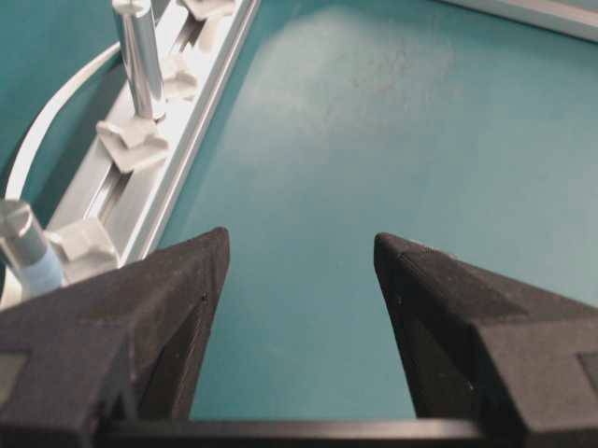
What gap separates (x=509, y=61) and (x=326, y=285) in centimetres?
16.2

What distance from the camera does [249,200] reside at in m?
0.249

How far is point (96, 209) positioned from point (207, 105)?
0.075 meters

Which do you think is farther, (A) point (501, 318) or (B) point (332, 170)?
(B) point (332, 170)

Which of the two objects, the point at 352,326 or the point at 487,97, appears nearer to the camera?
the point at 352,326

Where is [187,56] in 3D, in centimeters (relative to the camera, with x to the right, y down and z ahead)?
(-4.1, -6.7, 24.4)

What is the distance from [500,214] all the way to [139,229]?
0.153 m

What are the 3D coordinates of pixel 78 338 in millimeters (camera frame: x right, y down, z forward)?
(-30, 17, 84)

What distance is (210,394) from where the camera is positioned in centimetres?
20.8

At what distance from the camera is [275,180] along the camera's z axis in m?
0.255

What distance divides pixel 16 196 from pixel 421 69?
19.5 centimetres

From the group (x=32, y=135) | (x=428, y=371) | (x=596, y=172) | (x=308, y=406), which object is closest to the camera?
(x=428, y=371)

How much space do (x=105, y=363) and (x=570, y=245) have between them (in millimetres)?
227

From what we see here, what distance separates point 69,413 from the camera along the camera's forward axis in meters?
0.076

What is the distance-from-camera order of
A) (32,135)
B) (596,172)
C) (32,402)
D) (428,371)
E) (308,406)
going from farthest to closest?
(596,172) → (32,135) → (308,406) → (428,371) → (32,402)

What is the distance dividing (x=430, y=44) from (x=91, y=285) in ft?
0.811

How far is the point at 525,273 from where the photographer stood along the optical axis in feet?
0.803

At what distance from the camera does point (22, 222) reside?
141mm

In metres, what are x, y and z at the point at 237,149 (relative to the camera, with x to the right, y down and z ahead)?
(-0.022, -0.031, 0.260)

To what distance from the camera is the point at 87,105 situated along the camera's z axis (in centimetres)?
26.3

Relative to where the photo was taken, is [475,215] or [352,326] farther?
[475,215]

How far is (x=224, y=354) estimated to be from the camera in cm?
21.6

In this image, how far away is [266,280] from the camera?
23.2 centimetres
